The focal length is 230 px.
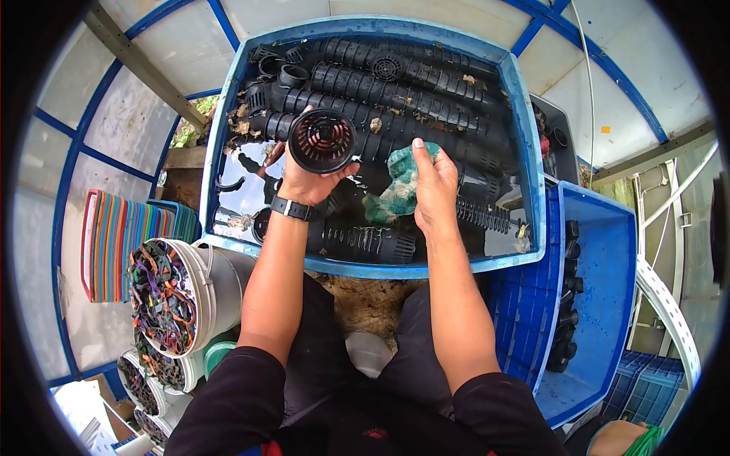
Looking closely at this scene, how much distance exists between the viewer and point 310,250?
444 mm

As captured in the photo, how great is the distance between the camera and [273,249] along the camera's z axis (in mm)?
301

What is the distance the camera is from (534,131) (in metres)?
0.434

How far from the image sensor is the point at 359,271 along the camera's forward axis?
42.6 centimetres

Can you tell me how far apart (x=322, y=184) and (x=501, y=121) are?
54.3 cm

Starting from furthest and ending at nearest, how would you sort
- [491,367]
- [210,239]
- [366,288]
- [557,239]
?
[366,288] > [557,239] > [210,239] > [491,367]

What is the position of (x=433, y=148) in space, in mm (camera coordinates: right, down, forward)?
(93, -123, 325)

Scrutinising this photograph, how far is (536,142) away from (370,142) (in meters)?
0.403

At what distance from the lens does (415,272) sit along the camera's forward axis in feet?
1.397

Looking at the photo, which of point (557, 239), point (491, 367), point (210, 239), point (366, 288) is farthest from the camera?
point (366, 288)

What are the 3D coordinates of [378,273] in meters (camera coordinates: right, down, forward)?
(0.013, 0.078, 0.427)

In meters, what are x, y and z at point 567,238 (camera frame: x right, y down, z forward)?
(0.894, 0.036, 0.781)

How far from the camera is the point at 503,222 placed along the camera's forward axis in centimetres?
45.5

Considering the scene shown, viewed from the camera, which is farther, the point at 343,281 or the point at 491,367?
the point at 343,281

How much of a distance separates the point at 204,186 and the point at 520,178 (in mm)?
746

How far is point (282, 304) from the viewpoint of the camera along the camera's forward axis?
0.289 meters

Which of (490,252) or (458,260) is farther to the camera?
(490,252)

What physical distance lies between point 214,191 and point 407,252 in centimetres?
44.2

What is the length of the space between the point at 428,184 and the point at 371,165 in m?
0.196

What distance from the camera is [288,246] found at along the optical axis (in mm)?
310

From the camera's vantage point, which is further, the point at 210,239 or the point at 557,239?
the point at 557,239

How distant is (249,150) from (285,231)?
0.284 m

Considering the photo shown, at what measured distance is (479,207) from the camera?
455 mm
